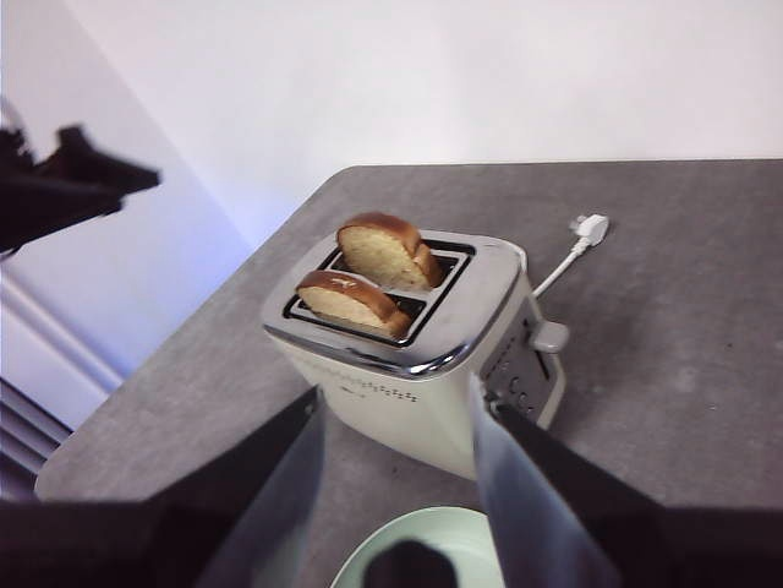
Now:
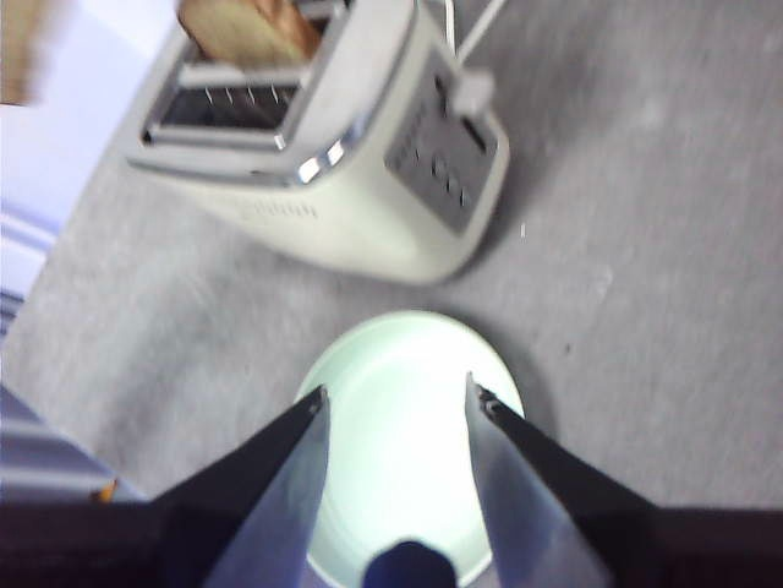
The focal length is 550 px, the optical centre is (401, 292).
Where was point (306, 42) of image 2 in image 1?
[430, 274]
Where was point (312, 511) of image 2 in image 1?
on the gripper
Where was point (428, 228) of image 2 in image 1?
hidden
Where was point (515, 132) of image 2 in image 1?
[570, 370]
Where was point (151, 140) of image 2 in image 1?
[288, 314]
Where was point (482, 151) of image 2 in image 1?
[546, 378]
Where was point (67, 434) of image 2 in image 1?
hidden
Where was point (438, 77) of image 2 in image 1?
[526, 320]
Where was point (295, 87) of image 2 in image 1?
[420, 304]
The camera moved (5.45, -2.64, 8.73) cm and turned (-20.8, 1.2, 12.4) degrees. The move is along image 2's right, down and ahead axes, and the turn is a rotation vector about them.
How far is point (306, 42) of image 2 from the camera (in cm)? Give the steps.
Match in image 1: (430, 274)
Lens distortion: small
Corrected for the turn = (430, 274) rotated by (20.8, -1.2, -12.4) degrees = (392, 59)
Disparity in x = 392 - 306 = 86 px
Pixels from centre = 392 - 401 = -9 px
Depth = (focal length * move right - pixels from centre * move ahead) / disparity = (550 * 5.45 - (-9) * 8.73) / 86 = (2997.5 - (-78.57)) / 86 = 3076.07 / 86 = 35.8 cm
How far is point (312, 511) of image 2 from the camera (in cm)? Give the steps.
Match in image 1: it moves with the camera, so can't triangulate
Estimated depth: about 11.2 cm
